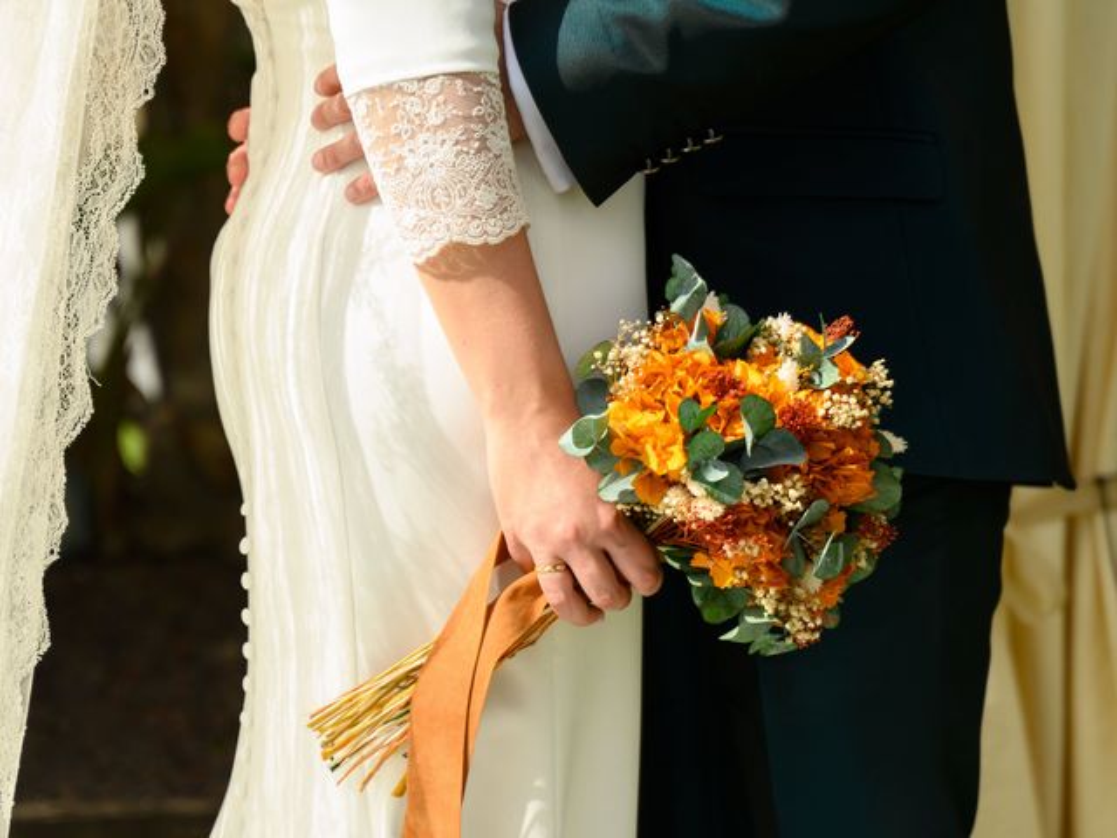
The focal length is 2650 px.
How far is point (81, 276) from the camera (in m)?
1.70
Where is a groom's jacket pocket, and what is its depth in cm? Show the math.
Location: (819, 163)
Opposite edges: (679, 166), (941, 166)
Size in pixels = 941 - 679 = 262 px
Actual size: about 16.3 cm
Depth = focal length * actual size / size in pixels = 2650 * 16.3 / 262 = 164.9 cm
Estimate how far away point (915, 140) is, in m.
1.64
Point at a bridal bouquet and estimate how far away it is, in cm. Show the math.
Location: (693, 487)
Opposite edges: (342, 776), (882, 362)
Size in pixels = sqrt((882 - 342)^2 + (776 - 362)^2) = 680 px
Actual size: about 39.3 cm
Depth = focal length * actual size / size in pixels = 2650 * 39.3 / 680 = 153.2 cm
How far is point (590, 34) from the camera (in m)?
1.56
